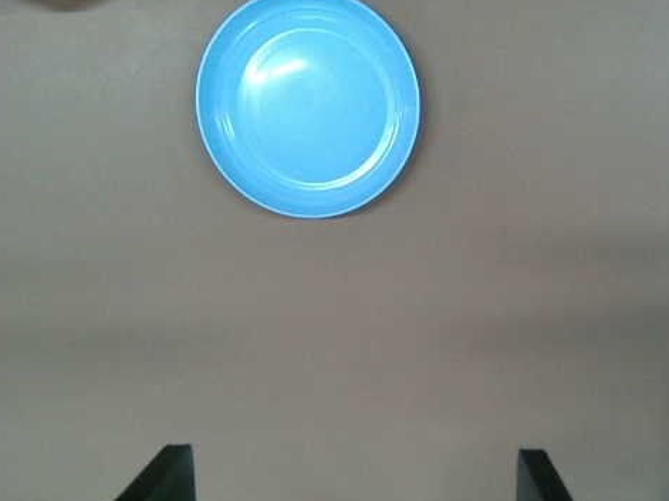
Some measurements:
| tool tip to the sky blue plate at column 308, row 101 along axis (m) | 0.36 |
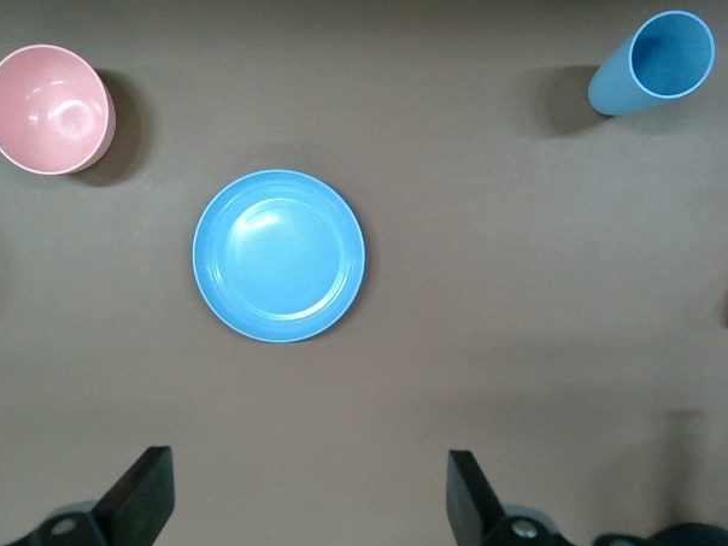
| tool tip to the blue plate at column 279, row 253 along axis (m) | 0.40 |
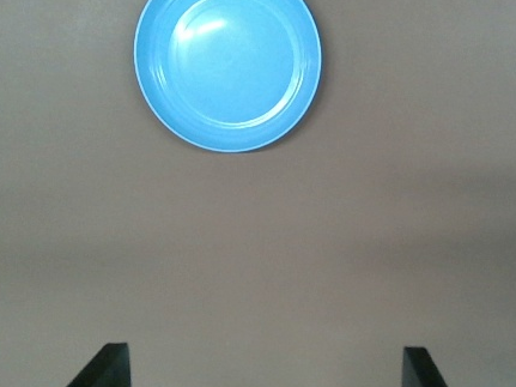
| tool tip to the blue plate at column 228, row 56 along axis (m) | 0.36 |
